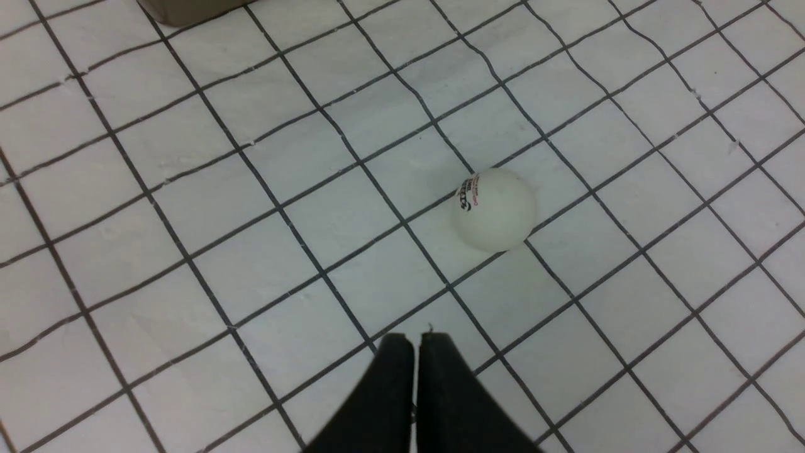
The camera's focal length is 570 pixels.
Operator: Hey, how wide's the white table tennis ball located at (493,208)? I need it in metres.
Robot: 0.038
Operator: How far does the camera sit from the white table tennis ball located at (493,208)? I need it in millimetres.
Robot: 255
